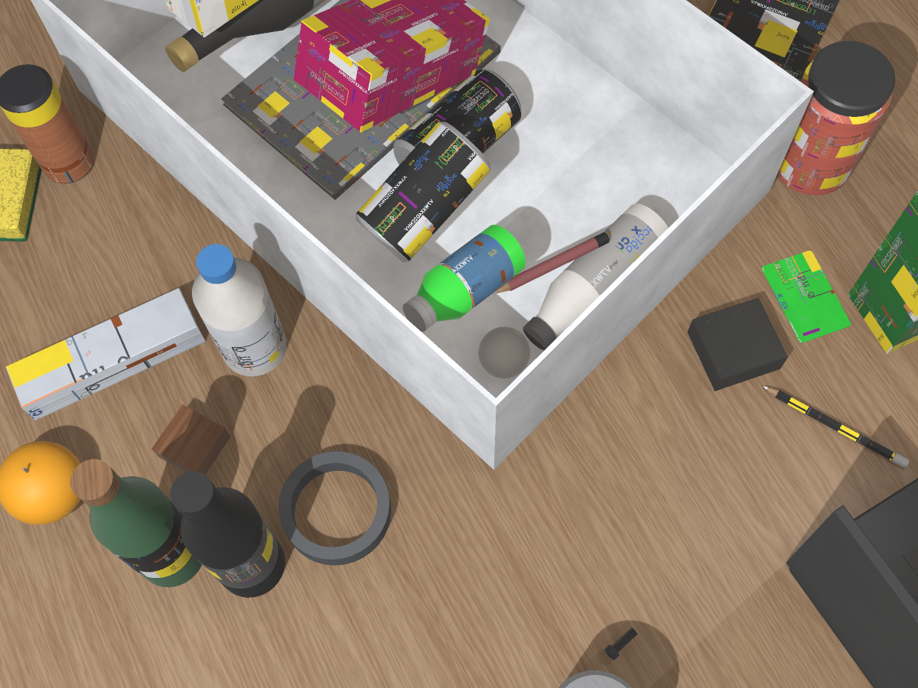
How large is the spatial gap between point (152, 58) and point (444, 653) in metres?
0.691

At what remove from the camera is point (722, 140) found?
1161 millimetres

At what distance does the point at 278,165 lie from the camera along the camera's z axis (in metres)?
1.190

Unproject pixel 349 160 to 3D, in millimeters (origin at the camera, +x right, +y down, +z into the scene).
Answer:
(-110, -184, 1178)

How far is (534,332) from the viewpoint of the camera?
3.520 ft

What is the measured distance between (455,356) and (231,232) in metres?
0.261

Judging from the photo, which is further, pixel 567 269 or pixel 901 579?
pixel 567 269

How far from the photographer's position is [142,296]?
113.8cm

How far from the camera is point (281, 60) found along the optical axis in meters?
1.227

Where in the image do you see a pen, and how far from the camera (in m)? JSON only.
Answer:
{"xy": [555, 262], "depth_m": 1.075}

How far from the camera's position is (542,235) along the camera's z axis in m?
1.153

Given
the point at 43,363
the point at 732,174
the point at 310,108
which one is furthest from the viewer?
the point at 310,108

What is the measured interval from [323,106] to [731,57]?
41.1cm

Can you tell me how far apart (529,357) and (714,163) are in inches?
11.51

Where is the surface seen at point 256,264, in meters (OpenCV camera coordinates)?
(-0.198, -0.078, 1.150)

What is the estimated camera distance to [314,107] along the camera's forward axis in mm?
1204

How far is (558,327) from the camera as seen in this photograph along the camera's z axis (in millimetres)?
1076
